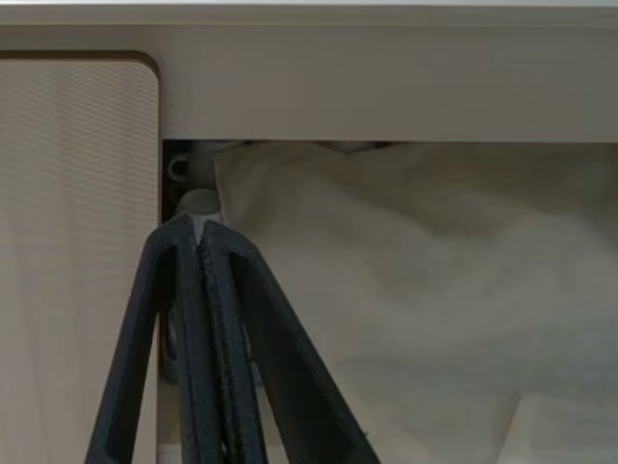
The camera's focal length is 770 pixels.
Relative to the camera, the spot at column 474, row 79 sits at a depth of 56.4 centimetres.
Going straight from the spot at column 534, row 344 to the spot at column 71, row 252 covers 51.7 centimetres.
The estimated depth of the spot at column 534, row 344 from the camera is 87.6 centimetres.
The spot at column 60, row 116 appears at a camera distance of 51.4 centimetres.
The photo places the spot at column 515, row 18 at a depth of 53.6 centimetres.
